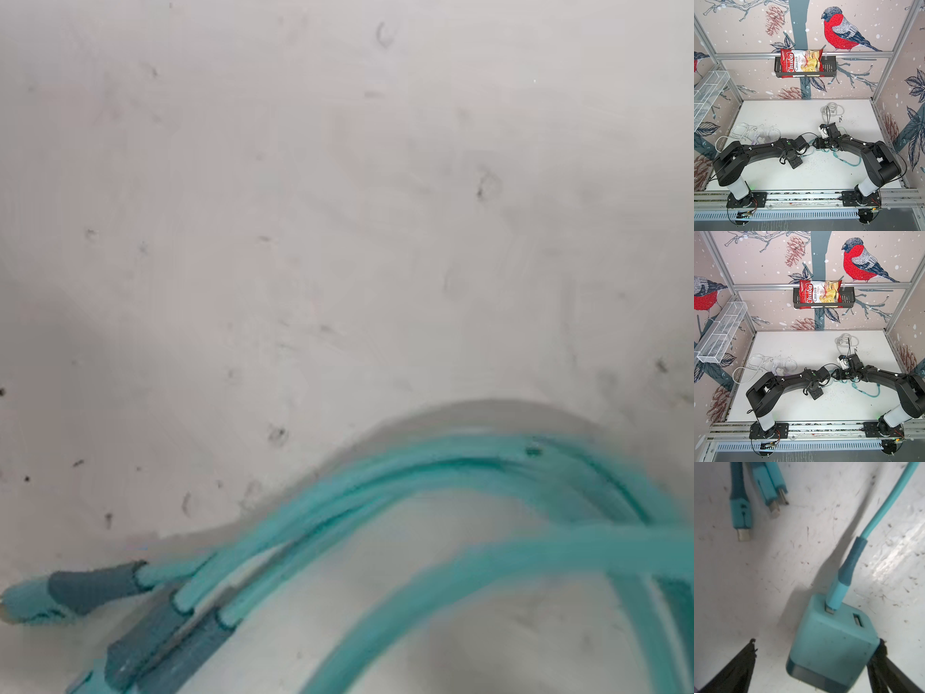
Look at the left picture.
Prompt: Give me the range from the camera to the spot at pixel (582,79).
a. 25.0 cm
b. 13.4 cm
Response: b

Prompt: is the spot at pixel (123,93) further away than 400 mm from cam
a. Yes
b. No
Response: b

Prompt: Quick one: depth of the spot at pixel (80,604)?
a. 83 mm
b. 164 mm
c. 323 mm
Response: b

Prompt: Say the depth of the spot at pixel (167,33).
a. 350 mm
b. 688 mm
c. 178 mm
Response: c

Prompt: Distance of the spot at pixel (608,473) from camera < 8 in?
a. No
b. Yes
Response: b

